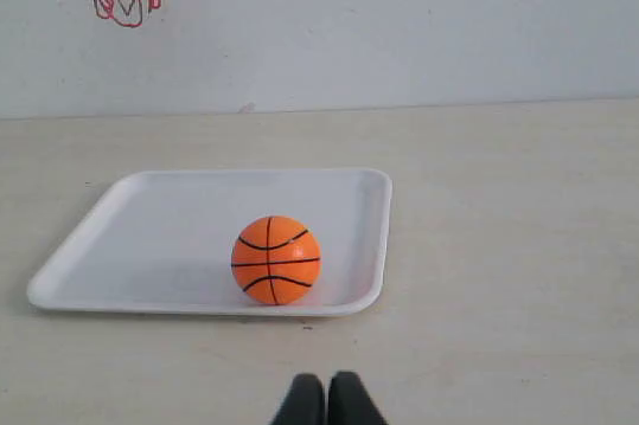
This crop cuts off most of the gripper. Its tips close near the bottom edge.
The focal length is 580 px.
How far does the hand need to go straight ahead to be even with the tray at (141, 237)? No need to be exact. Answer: 37 cm
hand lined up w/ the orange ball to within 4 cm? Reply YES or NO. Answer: NO
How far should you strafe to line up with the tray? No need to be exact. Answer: 15 cm to the left
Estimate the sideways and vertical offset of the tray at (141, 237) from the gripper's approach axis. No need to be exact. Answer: 15 cm to the left, 8 cm down
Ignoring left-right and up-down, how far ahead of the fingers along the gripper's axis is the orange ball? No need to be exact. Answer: 25 cm
